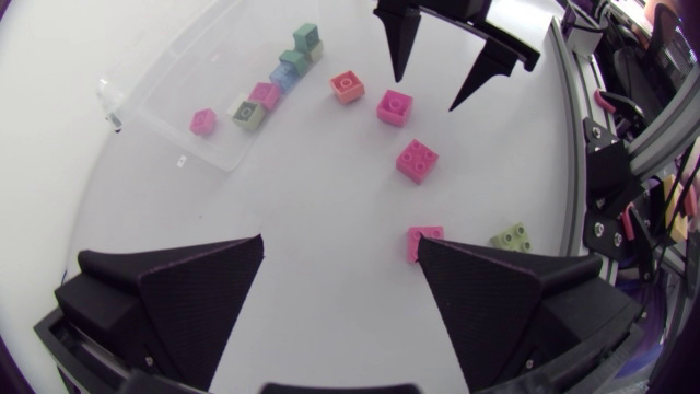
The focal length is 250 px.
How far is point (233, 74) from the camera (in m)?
0.223
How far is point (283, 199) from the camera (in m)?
0.264
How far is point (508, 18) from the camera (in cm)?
31.6
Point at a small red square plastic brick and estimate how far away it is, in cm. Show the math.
Location: (417, 160)
Endpoints: (402, 151), (430, 171)
Span in the image = sqrt((430 - 402)^2 + (171 - 151)^2) = 34 px
True span: about 3.3 cm
Distance from the camera = focal length * true span / span in the image = 250 * 3.3 / 34 = 24.3 cm
